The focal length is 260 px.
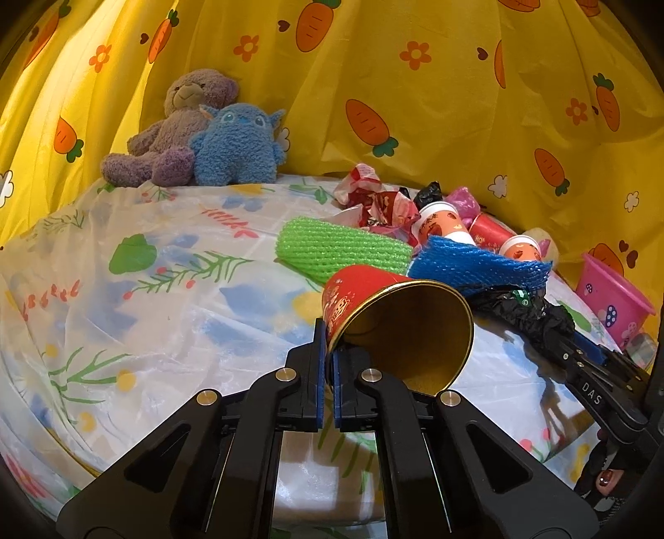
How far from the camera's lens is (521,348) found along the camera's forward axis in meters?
0.181

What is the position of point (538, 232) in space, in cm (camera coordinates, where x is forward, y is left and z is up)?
(48.9, -55.1, 8.3)

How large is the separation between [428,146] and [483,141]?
133 mm

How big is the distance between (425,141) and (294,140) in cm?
30.0

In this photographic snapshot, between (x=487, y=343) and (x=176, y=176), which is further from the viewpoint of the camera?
(x=176, y=176)

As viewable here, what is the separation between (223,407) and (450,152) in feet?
1.995

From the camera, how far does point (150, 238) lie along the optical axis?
23.7 cm

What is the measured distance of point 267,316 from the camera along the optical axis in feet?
0.590

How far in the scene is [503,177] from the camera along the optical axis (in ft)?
1.545

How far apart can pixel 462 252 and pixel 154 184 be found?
0.497 m

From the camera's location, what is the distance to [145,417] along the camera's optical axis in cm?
8.6

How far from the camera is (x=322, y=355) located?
9.2cm

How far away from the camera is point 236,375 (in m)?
0.129

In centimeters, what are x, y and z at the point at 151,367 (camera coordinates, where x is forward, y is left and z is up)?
(11.2, 10.4, -6.1)

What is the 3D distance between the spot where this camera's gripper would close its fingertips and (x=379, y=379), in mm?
58

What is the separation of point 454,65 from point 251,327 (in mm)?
616

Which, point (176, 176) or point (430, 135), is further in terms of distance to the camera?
point (430, 135)

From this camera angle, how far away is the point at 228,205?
1.184 feet

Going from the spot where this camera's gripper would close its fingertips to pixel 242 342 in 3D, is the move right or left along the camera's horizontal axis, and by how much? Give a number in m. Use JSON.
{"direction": "left", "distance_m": 0.056}

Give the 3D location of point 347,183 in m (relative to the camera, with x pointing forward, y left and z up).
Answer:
(0.406, -0.032, 0.135)

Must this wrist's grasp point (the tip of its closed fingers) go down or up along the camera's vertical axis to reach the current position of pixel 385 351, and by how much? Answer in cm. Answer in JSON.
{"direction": "down", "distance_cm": 2.1}

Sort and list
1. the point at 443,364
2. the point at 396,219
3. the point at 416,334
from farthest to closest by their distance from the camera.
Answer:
1. the point at 396,219
2. the point at 416,334
3. the point at 443,364

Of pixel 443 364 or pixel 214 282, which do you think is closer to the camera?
pixel 443 364

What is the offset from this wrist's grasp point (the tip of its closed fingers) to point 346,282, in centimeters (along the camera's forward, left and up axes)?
(0.2, -1.0, 2.5)

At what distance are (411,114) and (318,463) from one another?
0.629 metres

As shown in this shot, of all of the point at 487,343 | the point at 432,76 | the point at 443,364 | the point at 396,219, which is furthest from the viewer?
the point at 432,76

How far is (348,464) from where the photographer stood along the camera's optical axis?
0.311 ft
